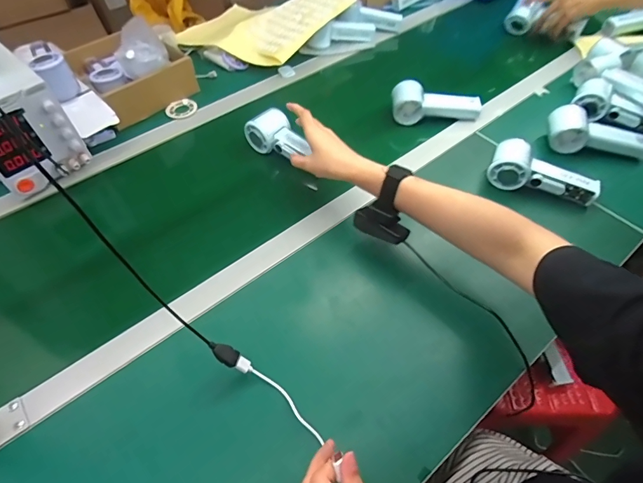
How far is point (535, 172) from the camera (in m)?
0.55
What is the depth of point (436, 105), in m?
0.67
